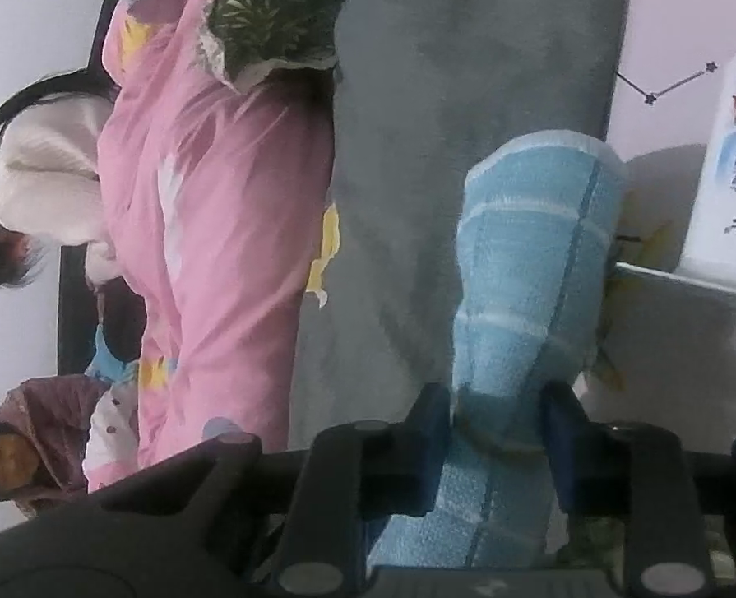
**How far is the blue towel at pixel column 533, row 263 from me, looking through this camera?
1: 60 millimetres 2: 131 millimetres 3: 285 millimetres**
2

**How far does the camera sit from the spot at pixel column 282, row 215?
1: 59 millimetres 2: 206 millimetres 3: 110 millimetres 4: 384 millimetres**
4

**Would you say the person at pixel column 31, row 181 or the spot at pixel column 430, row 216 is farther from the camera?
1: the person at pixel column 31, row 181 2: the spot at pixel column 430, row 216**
1

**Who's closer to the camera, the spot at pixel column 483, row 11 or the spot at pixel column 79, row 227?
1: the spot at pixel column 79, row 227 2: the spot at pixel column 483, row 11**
2

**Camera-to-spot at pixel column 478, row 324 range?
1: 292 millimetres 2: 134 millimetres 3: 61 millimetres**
2

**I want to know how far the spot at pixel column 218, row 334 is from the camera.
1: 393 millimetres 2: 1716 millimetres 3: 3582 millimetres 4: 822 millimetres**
1

